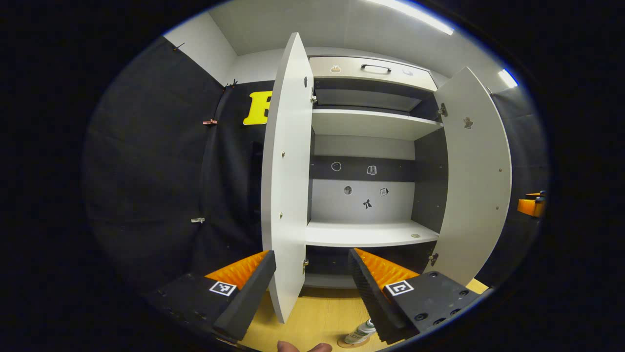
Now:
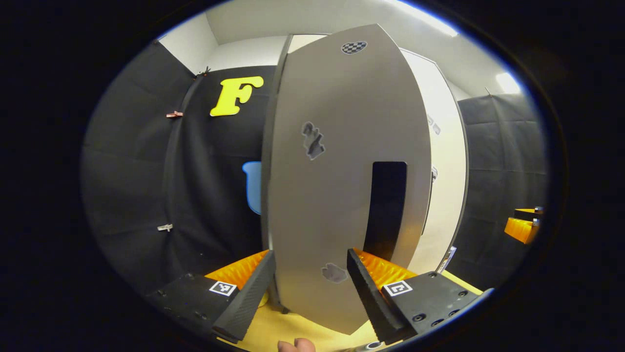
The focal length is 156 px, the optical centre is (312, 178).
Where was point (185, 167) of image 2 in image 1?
[219, 169]
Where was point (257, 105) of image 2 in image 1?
hidden
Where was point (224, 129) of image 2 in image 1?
[256, 136]
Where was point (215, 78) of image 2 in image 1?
[243, 90]
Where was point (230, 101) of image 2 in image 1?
[260, 112]
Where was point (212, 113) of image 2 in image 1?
[244, 122]
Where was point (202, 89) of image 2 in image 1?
[233, 100]
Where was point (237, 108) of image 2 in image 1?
[266, 118]
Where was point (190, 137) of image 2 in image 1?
[224, 141]
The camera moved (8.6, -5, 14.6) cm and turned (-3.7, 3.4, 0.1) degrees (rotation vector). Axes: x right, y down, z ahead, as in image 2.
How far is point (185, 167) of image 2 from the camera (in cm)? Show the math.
Same point in image 1: (219, 169)
Lens distortion: too large to triangulate
Depth: about 67.5 cm
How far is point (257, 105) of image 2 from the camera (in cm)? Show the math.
Same point in image 1: hidden, so can't triangulate
Depth: about 78.3 cm
